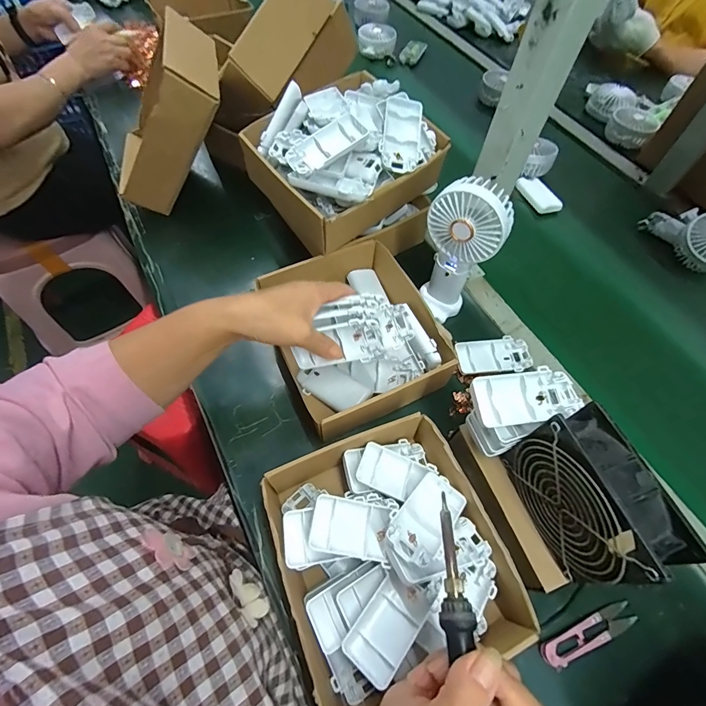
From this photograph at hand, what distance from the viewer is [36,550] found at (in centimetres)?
20.1

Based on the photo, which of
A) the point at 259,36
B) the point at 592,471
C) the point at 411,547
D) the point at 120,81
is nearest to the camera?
the point at 592,471

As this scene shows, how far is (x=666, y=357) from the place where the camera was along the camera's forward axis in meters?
0.621

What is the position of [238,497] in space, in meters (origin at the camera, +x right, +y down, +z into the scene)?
(-0.126, 0.158, 0.406)

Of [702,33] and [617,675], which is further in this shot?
[702,33]

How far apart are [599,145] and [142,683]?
1.023 metres

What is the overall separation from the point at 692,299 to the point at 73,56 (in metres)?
1.196

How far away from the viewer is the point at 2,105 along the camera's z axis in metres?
0.670

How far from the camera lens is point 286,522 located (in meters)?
0.327

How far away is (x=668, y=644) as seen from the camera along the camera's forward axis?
35.2cm

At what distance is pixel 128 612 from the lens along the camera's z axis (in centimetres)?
20.9

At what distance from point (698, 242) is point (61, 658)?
853 millimetres

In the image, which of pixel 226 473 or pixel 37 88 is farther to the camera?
pixel 37 88

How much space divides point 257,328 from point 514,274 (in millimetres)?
559

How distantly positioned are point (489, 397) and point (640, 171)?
685 millimetres

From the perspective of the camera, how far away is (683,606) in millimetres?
364

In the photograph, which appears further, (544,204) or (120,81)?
(120,81)

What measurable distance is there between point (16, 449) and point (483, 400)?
0.350 metres

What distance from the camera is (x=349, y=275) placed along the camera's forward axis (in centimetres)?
52.9

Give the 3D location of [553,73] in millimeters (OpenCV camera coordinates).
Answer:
(183, -256, 343)

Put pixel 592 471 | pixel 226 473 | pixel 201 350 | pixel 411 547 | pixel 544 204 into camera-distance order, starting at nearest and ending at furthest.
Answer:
1. pixel 592 471
2. pixel 411 547
3. pixel 201 350
4. pixel 226 473
5. pixel 544 204

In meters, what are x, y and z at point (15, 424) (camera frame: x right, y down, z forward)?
(-0.242, 0.051, 0.268)

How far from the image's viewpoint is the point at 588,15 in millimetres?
306
